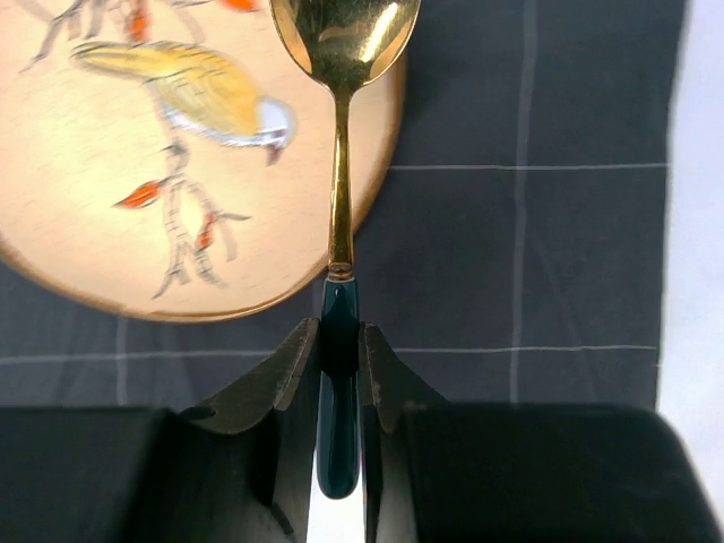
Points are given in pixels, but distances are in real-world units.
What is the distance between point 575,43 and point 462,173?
7.9 centimetres

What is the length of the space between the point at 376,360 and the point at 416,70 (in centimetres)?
15.4

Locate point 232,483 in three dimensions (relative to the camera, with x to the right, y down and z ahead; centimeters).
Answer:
(-1.5, 2.5, 5.3)

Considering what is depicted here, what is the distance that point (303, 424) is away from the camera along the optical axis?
0.312 ft

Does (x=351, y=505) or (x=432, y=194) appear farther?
(x=351, y=505)

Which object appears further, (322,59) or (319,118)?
(319,118)

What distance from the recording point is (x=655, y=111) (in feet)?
0.682

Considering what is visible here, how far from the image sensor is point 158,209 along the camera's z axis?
20.3 centimetres

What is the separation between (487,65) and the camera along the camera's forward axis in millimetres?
203

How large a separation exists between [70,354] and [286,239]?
0.400 ft

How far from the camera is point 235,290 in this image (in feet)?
0.660

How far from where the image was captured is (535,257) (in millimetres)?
214

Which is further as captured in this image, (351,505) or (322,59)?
(351,505)

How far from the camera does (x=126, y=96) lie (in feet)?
0.651

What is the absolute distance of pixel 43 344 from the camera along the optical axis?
21.4 cm

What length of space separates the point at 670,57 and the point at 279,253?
0.205m

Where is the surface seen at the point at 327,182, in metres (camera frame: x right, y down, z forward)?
(-0.014, -0.044, 0.201)

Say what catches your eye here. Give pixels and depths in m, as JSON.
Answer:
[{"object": "bird", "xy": [215, 95], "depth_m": 0.199}, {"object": "gold spoon", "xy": [339, 204], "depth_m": 0.141}]
